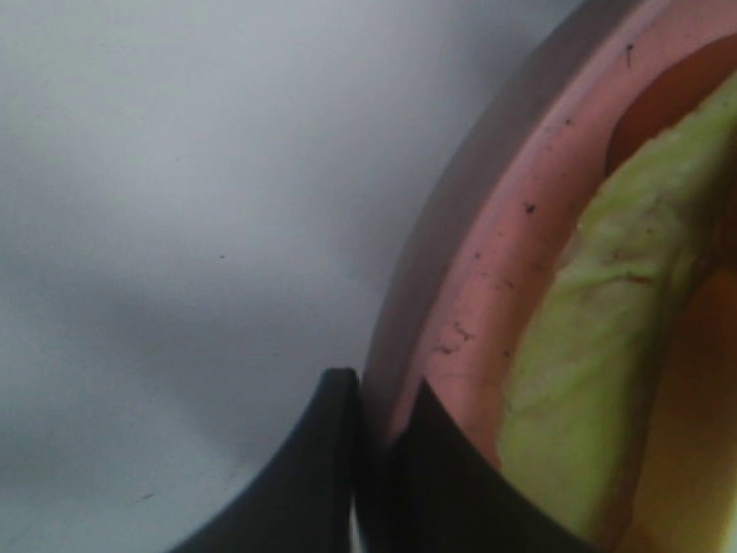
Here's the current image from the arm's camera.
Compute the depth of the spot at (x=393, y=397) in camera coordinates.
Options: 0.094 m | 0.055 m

0.094 m

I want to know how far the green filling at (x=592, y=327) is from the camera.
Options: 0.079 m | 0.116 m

0.116 m

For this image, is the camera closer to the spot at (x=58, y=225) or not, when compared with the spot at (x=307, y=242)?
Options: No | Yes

Yes

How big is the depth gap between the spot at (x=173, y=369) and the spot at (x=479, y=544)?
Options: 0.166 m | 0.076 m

0.166 m

